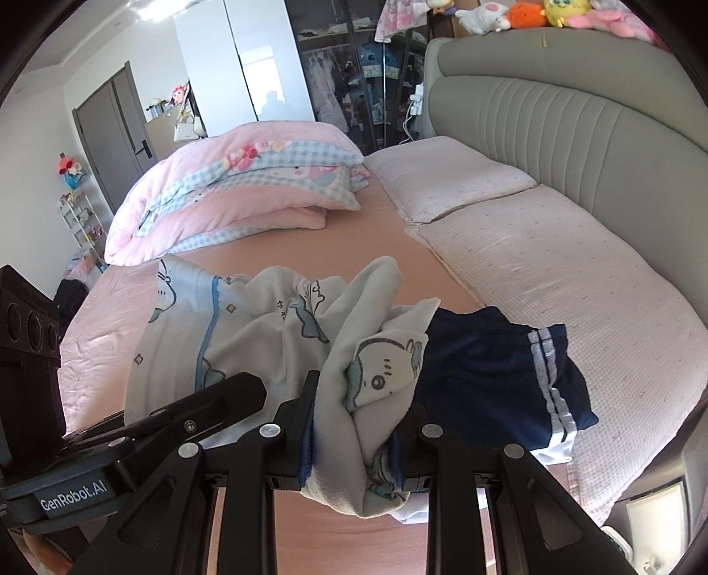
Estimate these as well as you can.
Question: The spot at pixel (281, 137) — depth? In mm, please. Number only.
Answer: 642

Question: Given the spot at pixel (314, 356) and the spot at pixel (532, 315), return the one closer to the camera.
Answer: spot at pixel (314, 356)

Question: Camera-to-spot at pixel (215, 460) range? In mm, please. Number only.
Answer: 67

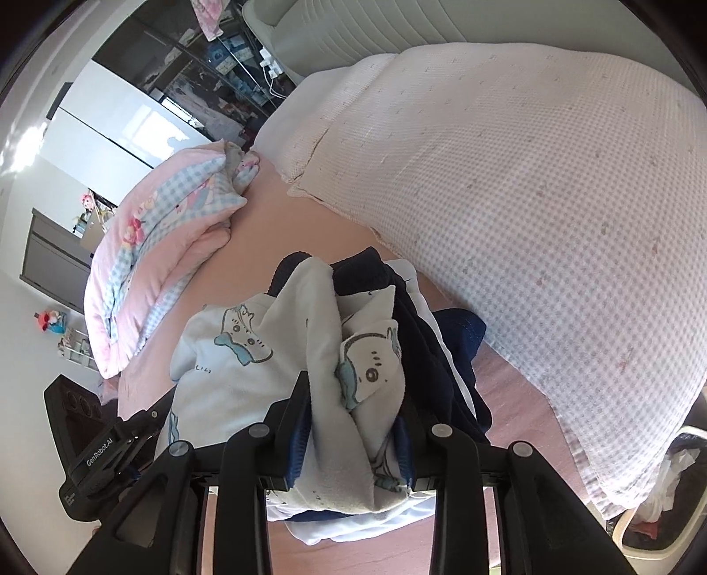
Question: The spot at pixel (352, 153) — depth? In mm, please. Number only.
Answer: 401

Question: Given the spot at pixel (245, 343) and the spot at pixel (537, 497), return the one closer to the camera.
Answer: spot at pixel (537, 497)

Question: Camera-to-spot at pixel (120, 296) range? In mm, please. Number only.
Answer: 710

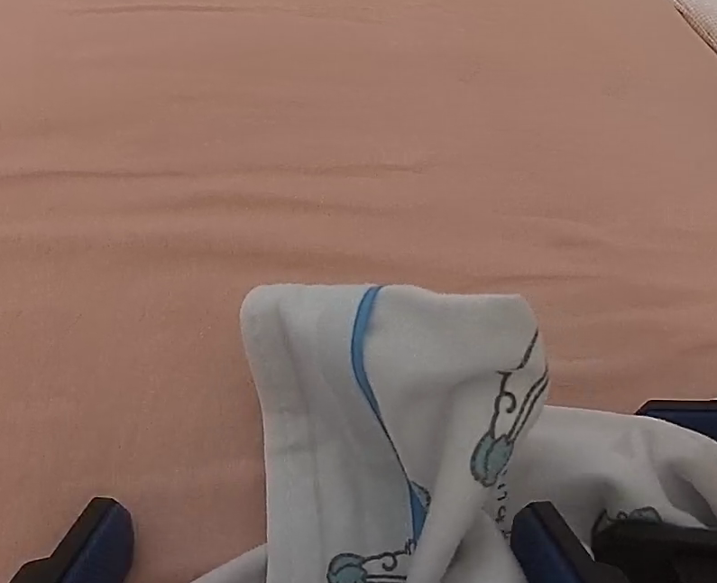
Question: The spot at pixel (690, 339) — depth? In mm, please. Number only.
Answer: 231

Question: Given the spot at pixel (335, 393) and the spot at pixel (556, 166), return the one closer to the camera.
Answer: spot at pixel (335, 393)

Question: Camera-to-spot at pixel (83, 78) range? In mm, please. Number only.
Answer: 203

